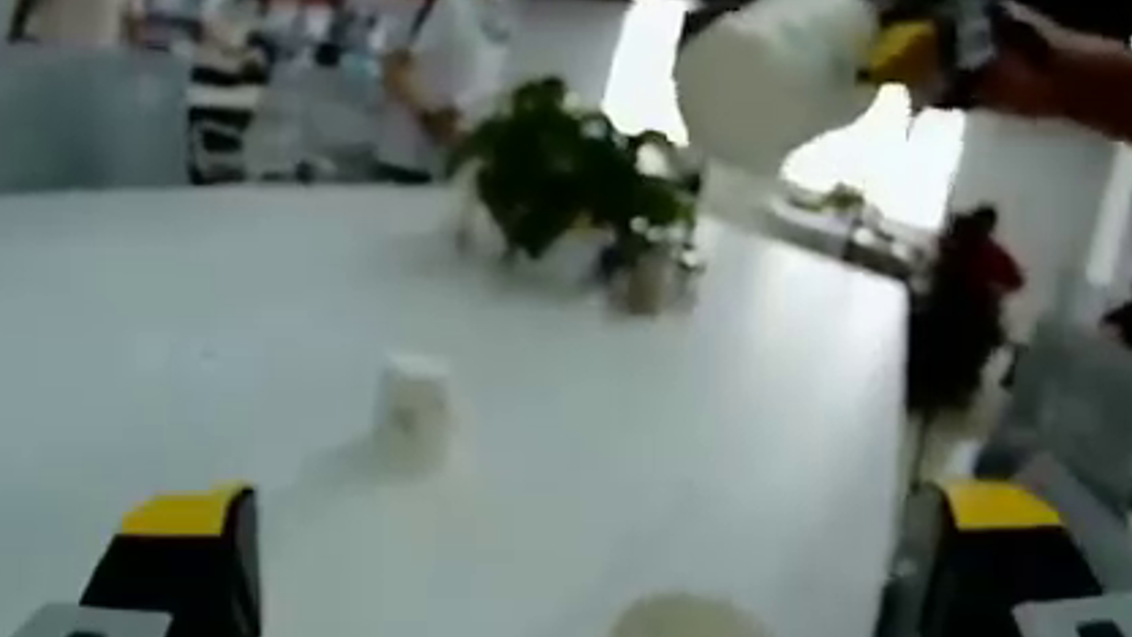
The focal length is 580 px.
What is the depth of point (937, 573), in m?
0.07
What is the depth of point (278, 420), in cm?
40.3
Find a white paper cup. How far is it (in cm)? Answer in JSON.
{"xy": [414, 404], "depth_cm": 38.6}
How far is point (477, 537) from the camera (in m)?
0.35
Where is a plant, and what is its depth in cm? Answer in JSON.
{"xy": [553, 167], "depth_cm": 78.0}
